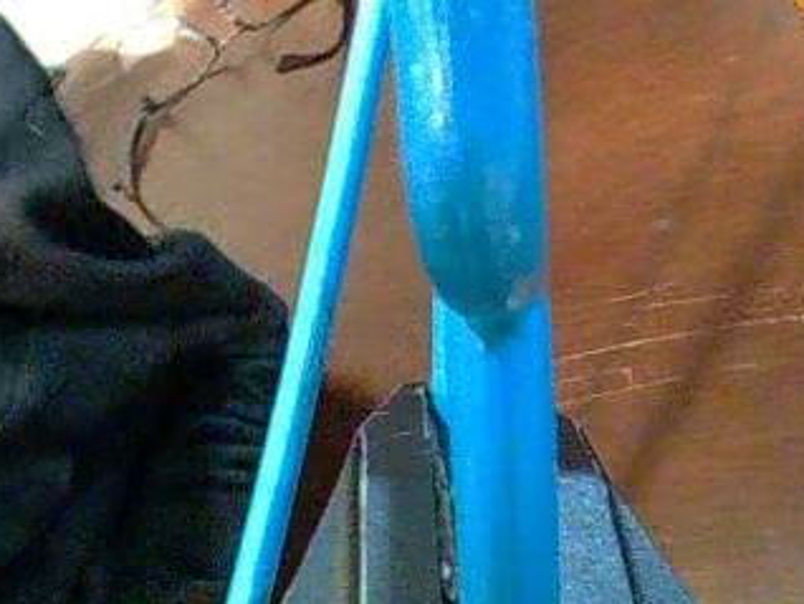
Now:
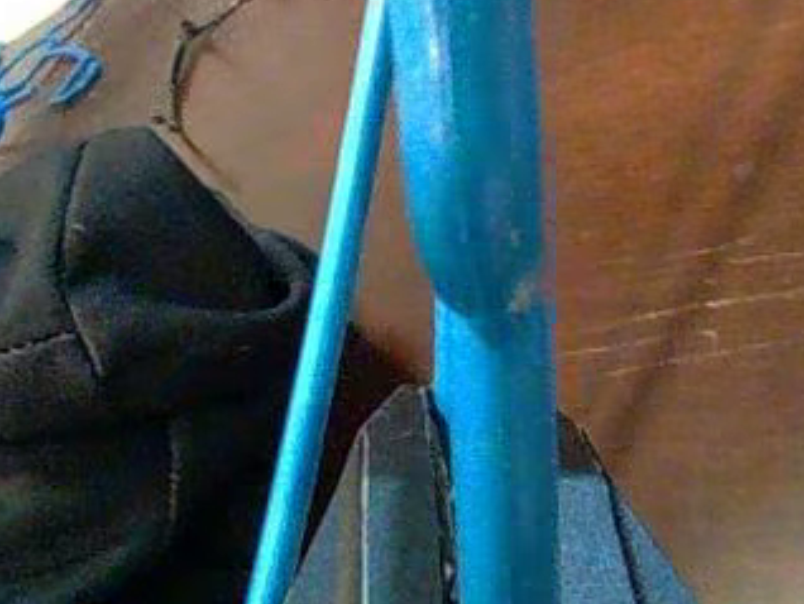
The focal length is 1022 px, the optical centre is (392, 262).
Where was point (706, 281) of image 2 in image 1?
[626, 324]
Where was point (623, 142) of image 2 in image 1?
[554, 203]
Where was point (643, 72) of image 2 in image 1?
[572, 140]
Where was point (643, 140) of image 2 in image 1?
[572, 200]
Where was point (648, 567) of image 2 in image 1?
on the gripper
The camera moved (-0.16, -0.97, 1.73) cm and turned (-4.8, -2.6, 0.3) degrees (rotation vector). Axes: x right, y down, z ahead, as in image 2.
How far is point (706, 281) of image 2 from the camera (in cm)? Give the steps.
Same point in image 1: (626, 324)
Lens distortion: small
With the camera's turn undone = (626, 324) rotated by (4.8, 2.6, -0.3) degrees = (675, 237)
Parallax in y = 237 − 281 = -44 px
Pixels from centre = 237 − 262 = -25 px
Depth = (focal length × move down − pixels from centre × move ahead) / parallax = (1022 × (-0.97) − (-25) × 1.73) / (-44) = (-991.34 − (-43.25)) / (-44) = -948.09 / (-44) = 21.5 cm
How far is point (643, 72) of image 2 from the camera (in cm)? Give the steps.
Same point in image 1: (572, 140)
Lens distortion: small
With the camera's turn undone = (572, 140) rotated by (4.8, 2.6, -0.3) degrees = (622, 49)
Parallax in y = 49 − 72 = -23 px
Pixels from centre = 49 − 262 = -213 px
Depth = (focal length × move down − pixels from centre × move ahead) / parallax = (1022 × (-0.97) − (-213) × 1.73) / (-23) = (-991.34 − (-368.49)) / (-23) = -622.85 / (-23) = 27.1 cm
